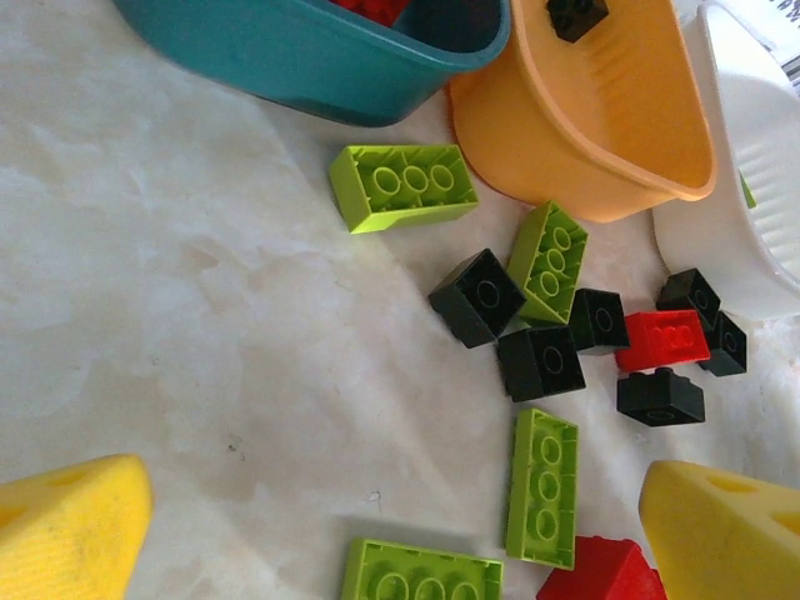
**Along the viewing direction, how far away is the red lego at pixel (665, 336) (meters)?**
0.285 m

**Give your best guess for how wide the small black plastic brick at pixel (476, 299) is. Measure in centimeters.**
3.6 cm

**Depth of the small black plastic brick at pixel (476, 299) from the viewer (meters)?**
0.216 m

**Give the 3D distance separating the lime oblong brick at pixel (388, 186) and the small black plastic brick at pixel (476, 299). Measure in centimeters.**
6.3 cm

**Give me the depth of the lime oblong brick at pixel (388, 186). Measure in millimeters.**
215 mm

